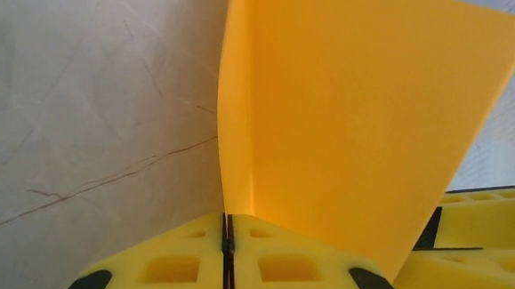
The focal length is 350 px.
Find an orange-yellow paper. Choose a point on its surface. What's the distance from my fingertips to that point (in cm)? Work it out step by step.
Where the fingertips would meet: at (228, 232), depth: about 9.3 cm
Orange-yellow paper: at (361, 84), depth: about 10.9 cm
Ahead = object depth - fingertip depth = 10.9 - 9.3 = 1.6 cm
Right of the fingertips: about 4.2 cm
Down from the fingertips: about -4.0 cm
Distance = sqrt(ahead^2 + right^2 + down^2) = sqrt(1.6^2 + 4.2^2 + (-4.0)^2) = 6.0 cm
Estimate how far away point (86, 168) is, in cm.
8.3
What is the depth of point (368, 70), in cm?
10.9
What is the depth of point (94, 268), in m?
0.07
